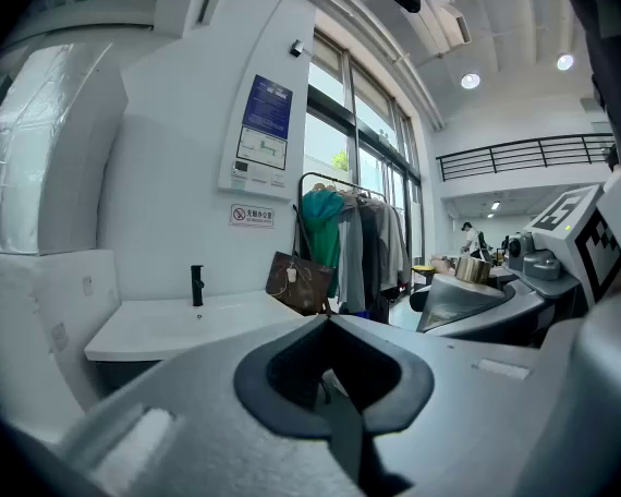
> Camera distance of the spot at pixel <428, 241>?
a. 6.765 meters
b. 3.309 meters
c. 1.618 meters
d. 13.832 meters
b. 3.309 meters
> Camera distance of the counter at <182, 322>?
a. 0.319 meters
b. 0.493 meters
b. 0.493 meters
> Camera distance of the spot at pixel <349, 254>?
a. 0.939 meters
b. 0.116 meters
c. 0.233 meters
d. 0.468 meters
a. 0.939 meters
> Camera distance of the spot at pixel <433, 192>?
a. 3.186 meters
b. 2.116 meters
a. 3.186 meters
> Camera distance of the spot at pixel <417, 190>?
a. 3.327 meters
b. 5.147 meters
a. 3.327 meters
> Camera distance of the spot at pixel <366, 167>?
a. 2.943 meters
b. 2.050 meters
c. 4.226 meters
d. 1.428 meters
b. 2.050 meters
